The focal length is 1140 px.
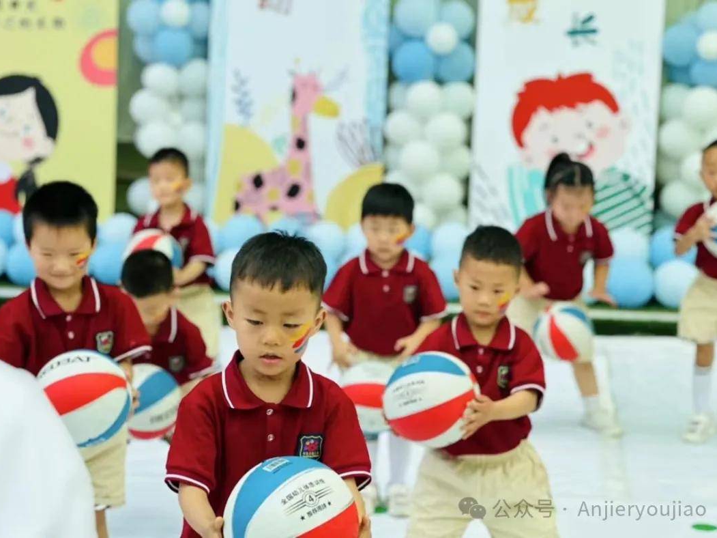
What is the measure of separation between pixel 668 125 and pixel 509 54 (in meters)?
1.25

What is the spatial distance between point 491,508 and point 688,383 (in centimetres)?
340

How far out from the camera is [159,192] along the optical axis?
547 centimetres

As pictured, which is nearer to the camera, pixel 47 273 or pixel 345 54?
pixel 47 273

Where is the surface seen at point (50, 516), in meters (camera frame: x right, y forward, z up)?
(-0.42, 1.56, -0.34)

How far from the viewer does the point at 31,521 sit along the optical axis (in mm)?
1537

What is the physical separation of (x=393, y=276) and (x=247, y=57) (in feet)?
13.4

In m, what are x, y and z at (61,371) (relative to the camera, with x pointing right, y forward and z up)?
(-0.89, 3.40, -0.30)

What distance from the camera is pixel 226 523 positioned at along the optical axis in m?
2.26

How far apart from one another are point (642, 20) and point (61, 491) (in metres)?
7.32

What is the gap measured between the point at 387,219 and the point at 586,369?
168 centimetres

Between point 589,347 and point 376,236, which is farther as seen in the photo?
point 589,347

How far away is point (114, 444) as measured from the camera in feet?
12.2

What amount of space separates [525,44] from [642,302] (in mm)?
2036

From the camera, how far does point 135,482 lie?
14.9 ft

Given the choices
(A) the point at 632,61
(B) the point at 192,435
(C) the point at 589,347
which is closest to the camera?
(B) the point at 192,435

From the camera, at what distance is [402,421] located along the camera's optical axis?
3420 mm

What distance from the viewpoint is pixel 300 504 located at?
7.38 feet

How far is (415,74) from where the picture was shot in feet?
26.9

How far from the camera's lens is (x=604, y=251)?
5622mm

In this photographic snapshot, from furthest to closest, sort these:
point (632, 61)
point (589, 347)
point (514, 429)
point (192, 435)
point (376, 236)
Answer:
point (632, 61) → point (589, 347) → point (376, 236) → point (514, 429) → point (192, 435)

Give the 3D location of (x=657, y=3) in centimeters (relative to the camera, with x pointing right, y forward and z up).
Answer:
(214, 817, 190)
